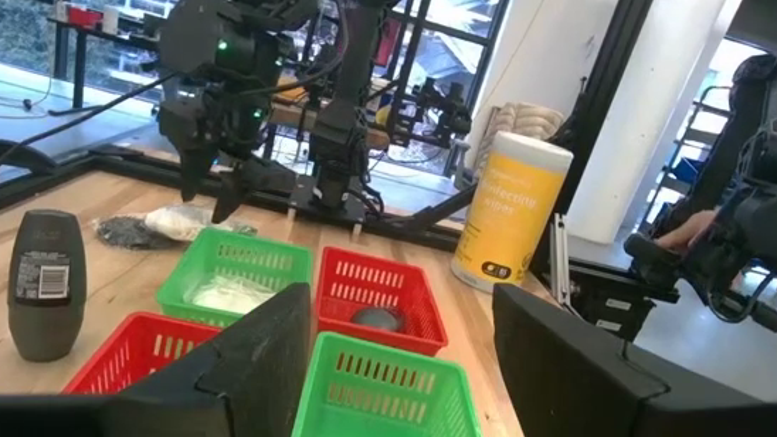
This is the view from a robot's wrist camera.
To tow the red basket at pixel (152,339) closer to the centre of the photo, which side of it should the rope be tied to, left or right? right
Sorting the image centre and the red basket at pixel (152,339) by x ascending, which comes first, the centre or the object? the object
